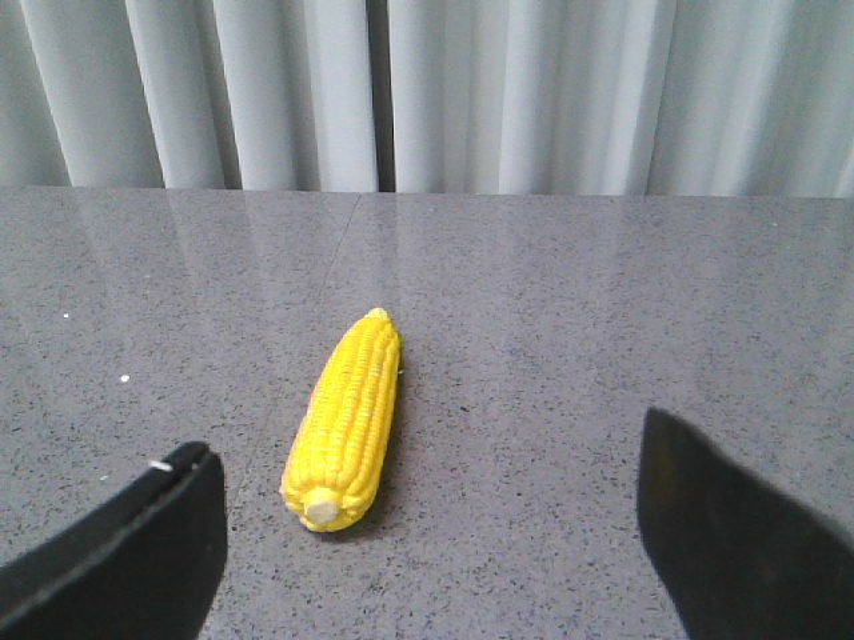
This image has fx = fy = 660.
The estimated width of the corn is 4.6 centimetres.
